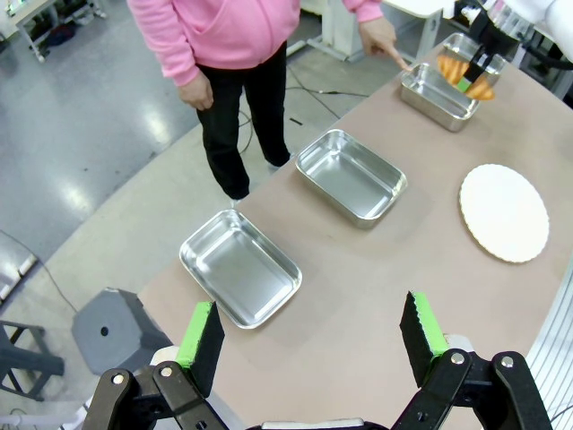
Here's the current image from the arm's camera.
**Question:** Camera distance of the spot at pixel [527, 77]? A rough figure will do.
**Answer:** about 31 inches

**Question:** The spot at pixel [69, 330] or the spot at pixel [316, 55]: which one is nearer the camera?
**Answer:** the spot at pixel [69, 330]

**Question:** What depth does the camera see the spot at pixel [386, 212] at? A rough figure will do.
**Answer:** about 23 inches

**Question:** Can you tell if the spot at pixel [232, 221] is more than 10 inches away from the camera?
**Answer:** yes

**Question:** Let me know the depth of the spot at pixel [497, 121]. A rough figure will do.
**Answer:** about 27 inches

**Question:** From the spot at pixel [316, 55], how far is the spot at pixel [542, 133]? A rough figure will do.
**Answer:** about 74 inches

